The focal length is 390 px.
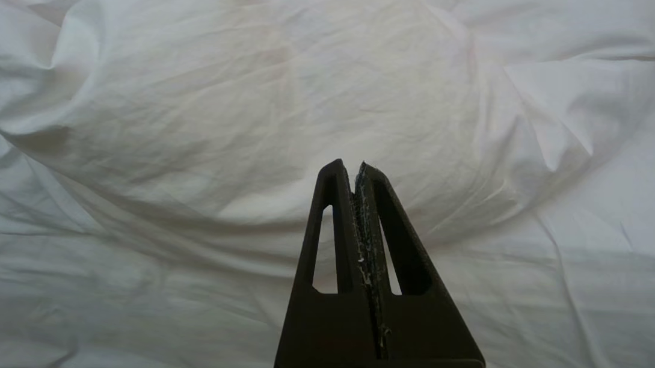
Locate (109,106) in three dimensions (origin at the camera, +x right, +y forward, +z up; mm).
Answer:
(-108, 191, 38)

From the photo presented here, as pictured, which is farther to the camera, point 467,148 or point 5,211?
point 5,211

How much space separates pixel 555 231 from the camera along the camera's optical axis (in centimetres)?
33.4

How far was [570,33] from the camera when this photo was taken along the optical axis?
36.8 cm

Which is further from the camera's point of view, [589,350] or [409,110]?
[589,350]

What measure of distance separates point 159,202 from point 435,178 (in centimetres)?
17.5

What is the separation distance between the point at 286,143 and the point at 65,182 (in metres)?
0.197

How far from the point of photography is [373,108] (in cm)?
25.1

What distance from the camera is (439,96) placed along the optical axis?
0.867ft

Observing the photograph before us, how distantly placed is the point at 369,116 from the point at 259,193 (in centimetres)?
8.5

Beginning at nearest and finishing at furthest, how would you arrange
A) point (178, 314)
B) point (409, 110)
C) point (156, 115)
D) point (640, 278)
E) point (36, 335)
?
point (156, 115) < point (409, 110) < point (640, 278) < point (178, 314) < point (36, 335)

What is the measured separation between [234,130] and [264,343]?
27.3cm

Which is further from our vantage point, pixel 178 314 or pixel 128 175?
pixel 178 314

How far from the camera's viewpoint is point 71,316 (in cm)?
42.2

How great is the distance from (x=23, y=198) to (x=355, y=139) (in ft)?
0.979

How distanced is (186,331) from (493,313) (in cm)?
31.0

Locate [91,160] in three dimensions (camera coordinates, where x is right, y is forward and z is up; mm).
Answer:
(-125, 204, 12)

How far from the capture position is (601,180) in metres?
0.357

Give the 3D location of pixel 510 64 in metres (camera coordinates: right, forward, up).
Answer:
(0.171, 0.365, 0.112)

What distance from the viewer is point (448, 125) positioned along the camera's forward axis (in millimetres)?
262

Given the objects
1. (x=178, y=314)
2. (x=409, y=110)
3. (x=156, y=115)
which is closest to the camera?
(x=156, y=115)

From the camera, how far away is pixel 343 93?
250mm

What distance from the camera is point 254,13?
235mm
